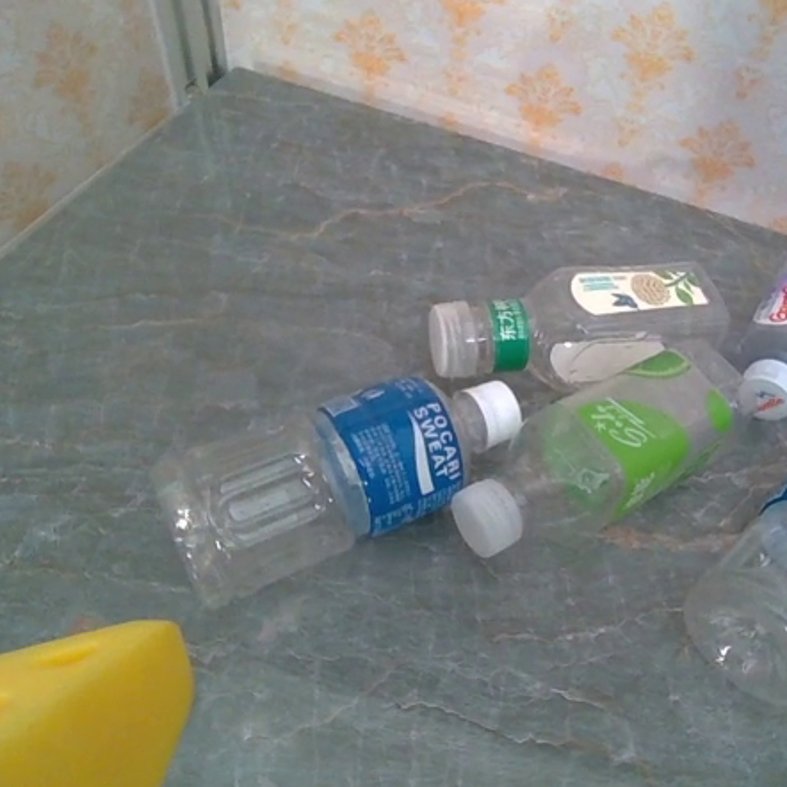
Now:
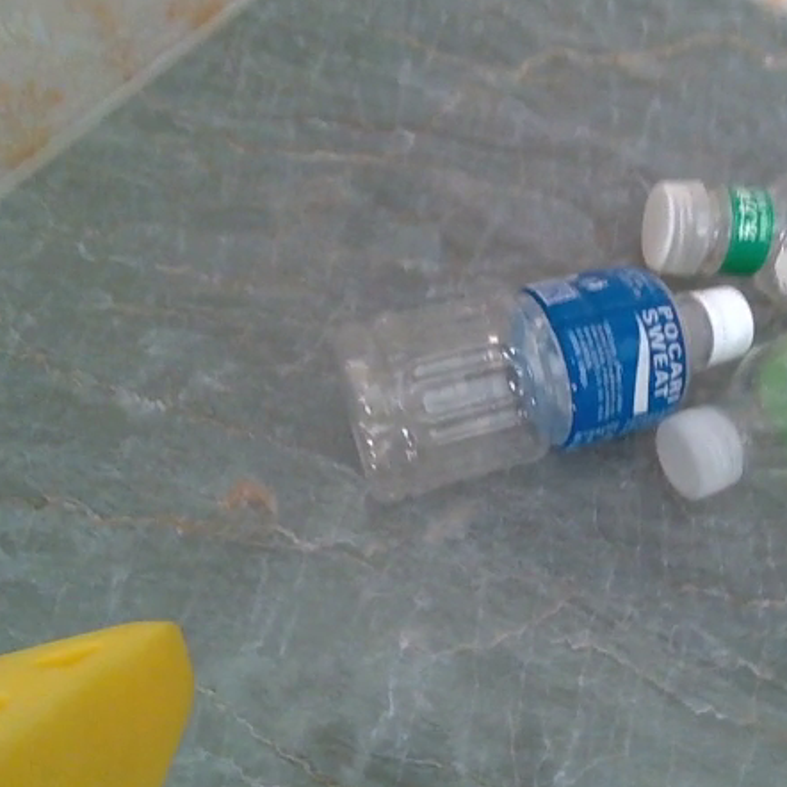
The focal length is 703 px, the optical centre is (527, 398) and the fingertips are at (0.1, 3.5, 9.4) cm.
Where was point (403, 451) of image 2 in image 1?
[222, 560]
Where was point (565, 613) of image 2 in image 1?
[393, 679]
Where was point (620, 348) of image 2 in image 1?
[397, 441]
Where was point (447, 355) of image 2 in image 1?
[249, 470]
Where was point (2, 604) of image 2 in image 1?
out of view
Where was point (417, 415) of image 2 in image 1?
[225, 524]
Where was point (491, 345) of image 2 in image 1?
[286, 456]
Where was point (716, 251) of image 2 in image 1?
[487, 353]
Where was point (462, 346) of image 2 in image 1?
[261, 460]
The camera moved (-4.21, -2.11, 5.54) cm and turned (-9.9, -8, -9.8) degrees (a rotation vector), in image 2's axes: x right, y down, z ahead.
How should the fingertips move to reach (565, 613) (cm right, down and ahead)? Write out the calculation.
In image 1: (393, 679)
Lens distortion: small
With the camera's turn undone = (393, 679) rotated by (9.9, 8, 9.8) degrees = (464, 526)
Shift in x = 464 - 565 = -101 px
Pixels from centre = 464 - 527 = -63 px
Depth = (focal length * move right - pixels from centre * move ahead) / shift = (703 * (-4.21) - (-63) * 5.54) / (-101) = (-2959.63 - (-349.02)) / (-101) = -2610.61 / (-101) = 25.8 cm
Right of the camera = (x - centre x) * depth / focal length = (565 - 527) * 25.8 / 703 = 1.4 cm
Down from the camera = (y - centre y) * depth / focal length = (613 - 398) * 25.8 / 703 = 7.9 cm
From the fingertips = (right, down, depth) - fingertips = (1.4, 7.9, 25.8) - (0.1, 3.5, 9.4) = (1.3, 4.4, 16.4) cm
Is that point where the fingertips would close? no
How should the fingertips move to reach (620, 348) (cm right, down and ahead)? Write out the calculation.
In image 1: (397, 441)
Lens distortion: small
With the camera's turn undone = (397, 441) rotated by (9.9, 8, 9.8) degrees = (501, 306)
Shift in x = 501 - 620 = -119 px
Pixels from centre = 501 - 527 = -26 px
Depth = (focal length * move right - pixels from centre * move ahead) / shift = (703 * (-4.21) - (-26) * 5.54) / (-119) = (-2959.63 - (-144.04)) / (-119) = -2815.59 / (-119) = 23.7 cm
Right of the camera = (x - centre x) * depth / focal length = (620 - 527) * 23.7 / 703 = 3.1 cm
Down from the camera = (y - centre y) * depth / focal length = (348 - 398) * 23.7 / 703 = -1.7 cm
From the fingertips = (right, down, depth) - fingertips = (3.1, -1.7, 23.7) - (0.1, 3.5, 9.4) = (3.0, -5.2, 14.3) cm
Is that point where the fingertips would close? no
